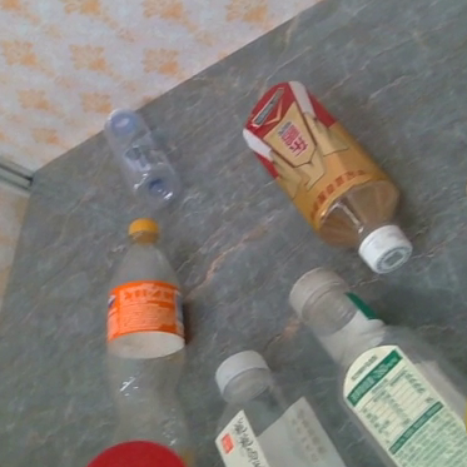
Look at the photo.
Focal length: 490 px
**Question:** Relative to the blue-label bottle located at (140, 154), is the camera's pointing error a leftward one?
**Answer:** no

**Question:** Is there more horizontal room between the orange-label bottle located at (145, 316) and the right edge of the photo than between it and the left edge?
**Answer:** yes

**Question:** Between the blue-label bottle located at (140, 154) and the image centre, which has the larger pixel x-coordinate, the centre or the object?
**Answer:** the centre

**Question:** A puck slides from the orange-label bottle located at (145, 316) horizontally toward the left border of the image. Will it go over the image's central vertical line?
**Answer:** no

